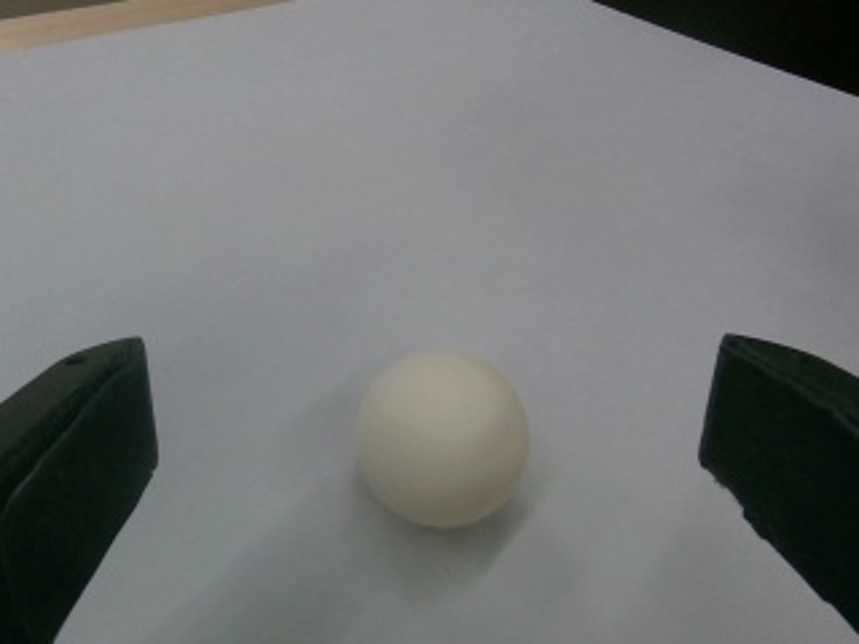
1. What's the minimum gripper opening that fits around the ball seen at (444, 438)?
It measures about 1.5 in.
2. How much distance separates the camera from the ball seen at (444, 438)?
It's about 4.7 in away.
